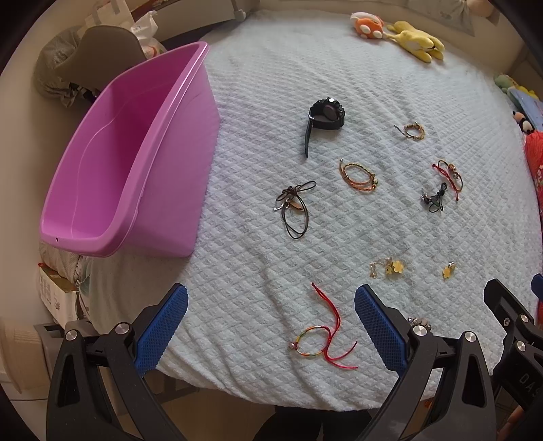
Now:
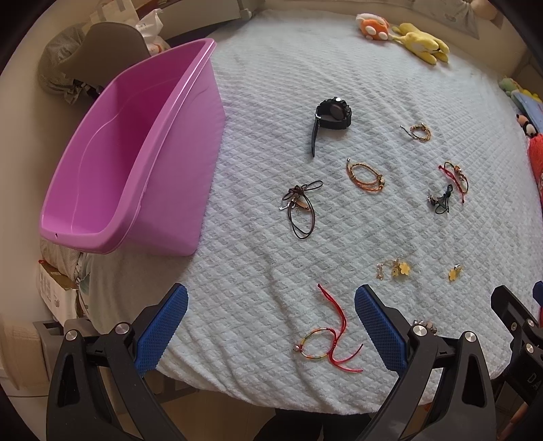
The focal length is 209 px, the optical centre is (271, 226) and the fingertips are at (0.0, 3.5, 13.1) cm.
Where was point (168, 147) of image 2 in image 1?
[164, 150]
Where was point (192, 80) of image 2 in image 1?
[186, 83]
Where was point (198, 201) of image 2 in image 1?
[194, 203]
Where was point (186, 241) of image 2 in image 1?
[183, 242]
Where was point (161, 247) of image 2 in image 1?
[158, 249]
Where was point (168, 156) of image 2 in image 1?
[165, 159]
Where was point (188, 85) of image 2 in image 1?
[183, 88]
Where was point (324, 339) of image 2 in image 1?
[319, 337]
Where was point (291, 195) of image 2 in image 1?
[285, 196]
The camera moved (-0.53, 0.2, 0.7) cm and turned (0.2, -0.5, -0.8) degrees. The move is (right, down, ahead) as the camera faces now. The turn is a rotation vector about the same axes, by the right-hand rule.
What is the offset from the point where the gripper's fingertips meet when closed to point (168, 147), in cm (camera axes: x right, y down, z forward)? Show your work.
Match in image 1: (164, 150)
Lens distortion: too large to triangulate
Estimated depth ≈ 18.6 cm
Right of the camera ≈ -10.8 cm
Down from the camera ≈ -8.3 cm
Offset = (right, down, depth) - fingertips = (-10.8, -8.3, 18.6) - (0.0, 3.5, 13.1) = (-10.8, -11.8, 5.5) cm
Between the fingers? no
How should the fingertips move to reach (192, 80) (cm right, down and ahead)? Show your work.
Match in image 1: (186, 83)
Lens distortion: too large to triangulate
Estimated depth ≈ 18.7 cm
Right of the camera ≈ -9.4 cm
Down from the camera ≈ -17.2 cm
Offset = (right, down, depth) - fingertips = (-9.4, -17.2, 18.7) - (0.0, 3.5, 13.1) = (-9.4, -20.7, 5.6) cm
Between the fingers? no
